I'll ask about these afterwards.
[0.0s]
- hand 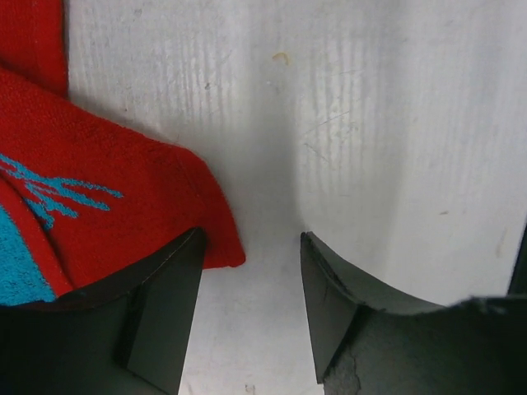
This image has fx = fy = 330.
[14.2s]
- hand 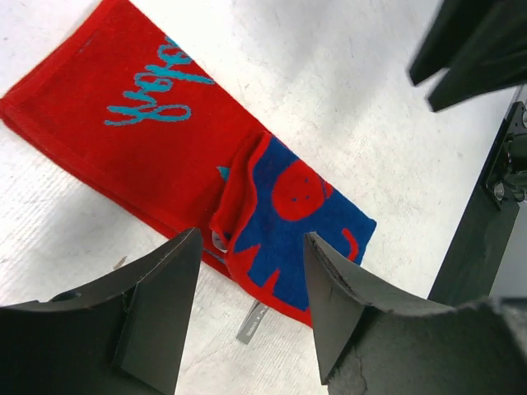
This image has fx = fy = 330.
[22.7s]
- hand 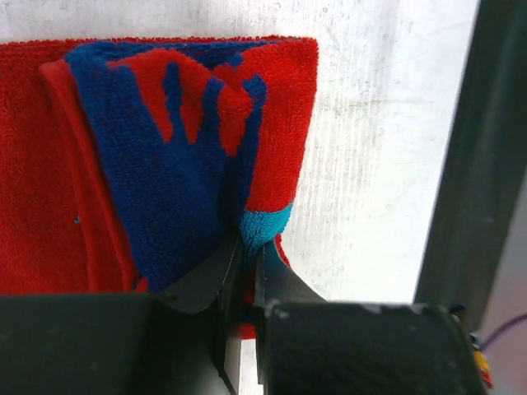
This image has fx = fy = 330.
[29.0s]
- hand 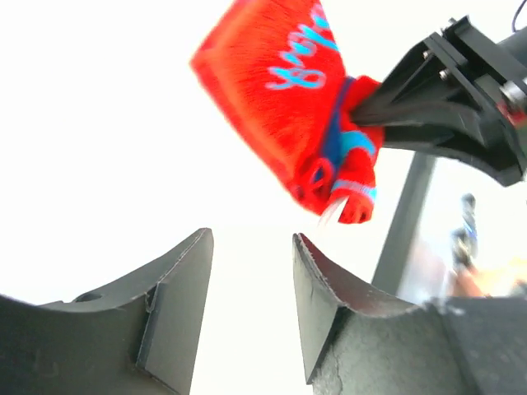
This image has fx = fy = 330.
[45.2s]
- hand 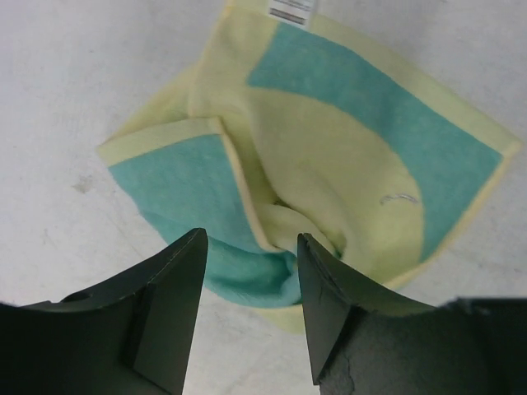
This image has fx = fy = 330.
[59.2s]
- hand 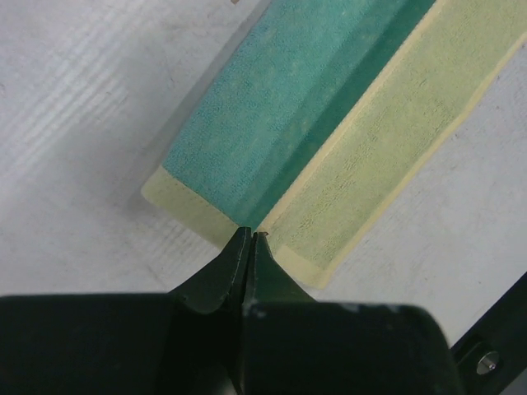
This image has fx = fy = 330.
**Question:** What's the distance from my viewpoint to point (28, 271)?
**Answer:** 16.8 centimeters

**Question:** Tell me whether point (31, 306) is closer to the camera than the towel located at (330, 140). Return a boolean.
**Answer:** true

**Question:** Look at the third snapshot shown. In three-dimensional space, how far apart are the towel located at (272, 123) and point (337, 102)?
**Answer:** 7.9 centimeters

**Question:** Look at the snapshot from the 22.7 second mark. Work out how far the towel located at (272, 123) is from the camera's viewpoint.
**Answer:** 10.6 centimeters

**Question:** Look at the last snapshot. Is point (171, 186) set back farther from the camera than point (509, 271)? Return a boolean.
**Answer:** false

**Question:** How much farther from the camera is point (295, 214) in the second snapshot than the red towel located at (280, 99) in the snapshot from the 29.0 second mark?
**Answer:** 7.2 centimeters

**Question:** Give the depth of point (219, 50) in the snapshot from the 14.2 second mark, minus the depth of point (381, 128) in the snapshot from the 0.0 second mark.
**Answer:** 14.6 centimeters

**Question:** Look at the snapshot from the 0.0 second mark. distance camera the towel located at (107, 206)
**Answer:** 14.0 centimeters

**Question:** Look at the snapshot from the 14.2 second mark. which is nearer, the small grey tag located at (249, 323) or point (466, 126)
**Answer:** the small grey tag located at (249, 323)

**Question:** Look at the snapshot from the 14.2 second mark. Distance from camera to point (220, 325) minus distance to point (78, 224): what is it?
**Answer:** 5.3 centimeters

